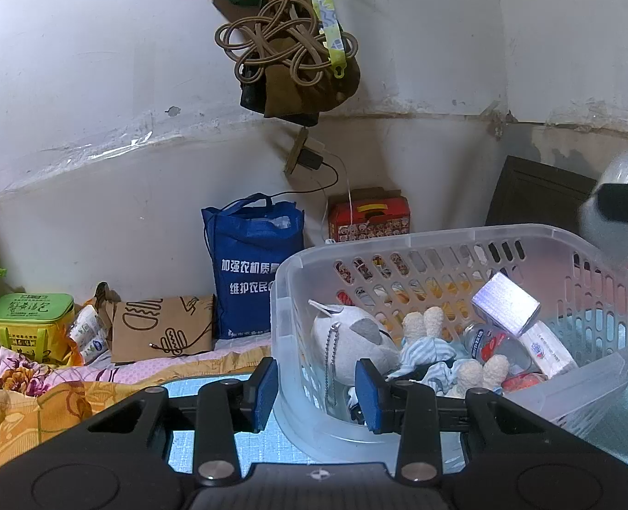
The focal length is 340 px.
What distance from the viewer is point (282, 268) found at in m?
0.262

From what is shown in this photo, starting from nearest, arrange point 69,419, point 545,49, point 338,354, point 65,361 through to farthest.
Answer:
1. point 338,354
2. point 69,419
3. point 65,361
4. point 545,49

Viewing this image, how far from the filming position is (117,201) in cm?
82.8

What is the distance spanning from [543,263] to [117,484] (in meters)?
0.369

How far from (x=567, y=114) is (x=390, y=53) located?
65.3 centimetres

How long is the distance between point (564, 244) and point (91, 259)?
3.501 ft

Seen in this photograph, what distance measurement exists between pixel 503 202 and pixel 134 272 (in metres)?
1.309

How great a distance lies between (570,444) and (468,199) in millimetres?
1319

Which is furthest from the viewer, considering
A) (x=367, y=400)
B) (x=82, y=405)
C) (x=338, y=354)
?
(x=82, y=405)

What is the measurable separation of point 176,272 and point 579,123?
55.31 inches

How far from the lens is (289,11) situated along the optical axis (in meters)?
0.613

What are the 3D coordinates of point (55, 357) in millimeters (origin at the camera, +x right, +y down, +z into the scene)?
(-730, 264, 726)

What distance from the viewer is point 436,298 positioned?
0.299 metres

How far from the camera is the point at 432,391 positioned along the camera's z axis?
89 mm

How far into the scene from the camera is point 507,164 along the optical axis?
1.163m

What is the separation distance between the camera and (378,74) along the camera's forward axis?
95.7 cm

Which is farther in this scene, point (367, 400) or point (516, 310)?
point (516, 310)

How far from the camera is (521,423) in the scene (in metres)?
0.065

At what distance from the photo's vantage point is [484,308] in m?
0.270

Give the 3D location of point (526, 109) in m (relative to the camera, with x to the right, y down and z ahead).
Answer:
(0.809, -0.589, 1.050)

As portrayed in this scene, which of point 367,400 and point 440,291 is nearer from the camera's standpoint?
point 367,400

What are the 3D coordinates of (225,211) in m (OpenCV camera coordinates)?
(-0.238, -0.120, 0.893)

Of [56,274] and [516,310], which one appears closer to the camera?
[516,310]
